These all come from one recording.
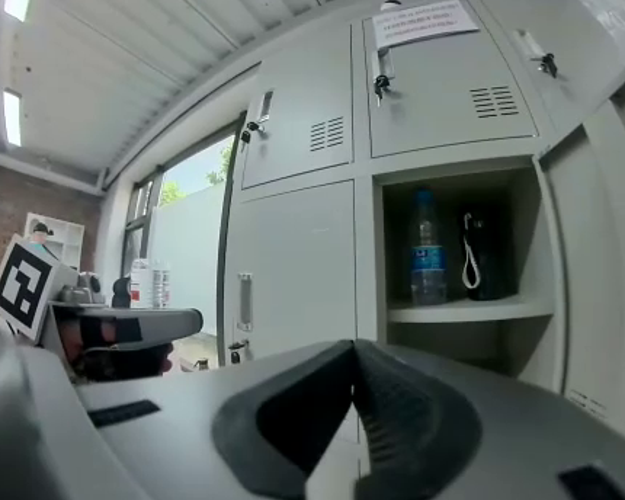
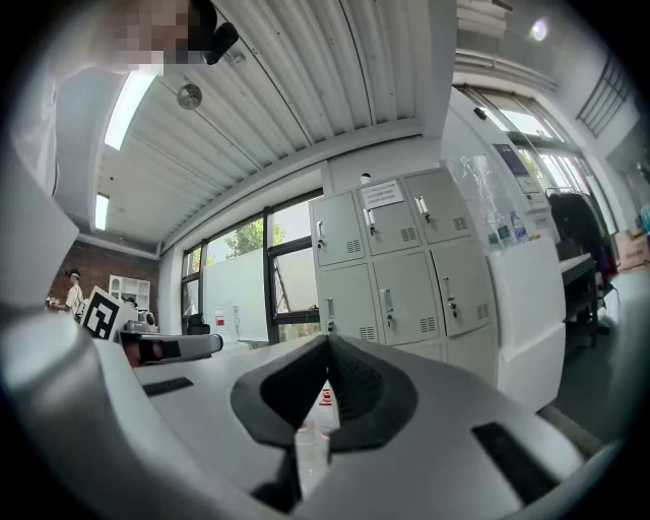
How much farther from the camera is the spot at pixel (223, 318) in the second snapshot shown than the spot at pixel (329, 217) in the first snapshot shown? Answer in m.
1.00 meters
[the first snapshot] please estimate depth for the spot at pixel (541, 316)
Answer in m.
0.23 meters
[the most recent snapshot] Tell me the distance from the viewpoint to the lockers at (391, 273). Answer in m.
0.72 meters
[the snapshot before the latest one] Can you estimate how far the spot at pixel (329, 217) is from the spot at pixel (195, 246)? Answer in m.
1.92 meters
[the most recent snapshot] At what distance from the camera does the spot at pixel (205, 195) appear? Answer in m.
1.98 meters
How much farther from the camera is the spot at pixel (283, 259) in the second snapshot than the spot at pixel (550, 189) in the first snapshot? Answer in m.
1.79 meters
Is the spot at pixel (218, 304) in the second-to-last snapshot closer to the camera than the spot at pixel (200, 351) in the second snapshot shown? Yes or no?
No
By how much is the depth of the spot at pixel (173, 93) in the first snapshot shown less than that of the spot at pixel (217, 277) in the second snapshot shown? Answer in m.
0.57 meters
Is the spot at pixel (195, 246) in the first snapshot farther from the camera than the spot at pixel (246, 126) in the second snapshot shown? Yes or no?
Yes
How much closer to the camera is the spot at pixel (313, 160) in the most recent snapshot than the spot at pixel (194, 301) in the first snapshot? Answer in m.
0.28 meters
